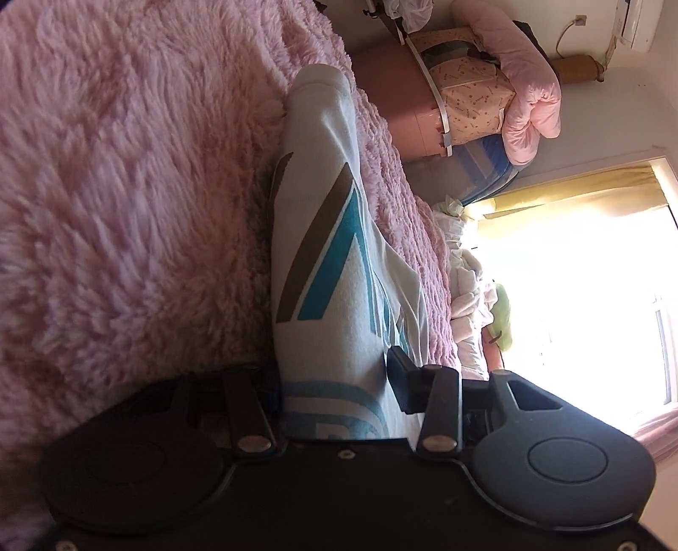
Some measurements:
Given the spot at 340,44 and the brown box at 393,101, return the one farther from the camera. the brown box at 393,101
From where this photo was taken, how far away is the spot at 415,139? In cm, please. The camera is 129.1 cm from the spot at 415,139.
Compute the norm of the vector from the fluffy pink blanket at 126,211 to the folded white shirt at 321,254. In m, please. Straight line: 0.072 m.
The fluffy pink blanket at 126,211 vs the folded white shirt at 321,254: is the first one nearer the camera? Yes.
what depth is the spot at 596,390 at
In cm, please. Depth: 153.5 cm.
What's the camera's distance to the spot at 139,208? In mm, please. I'd say 69 mm.
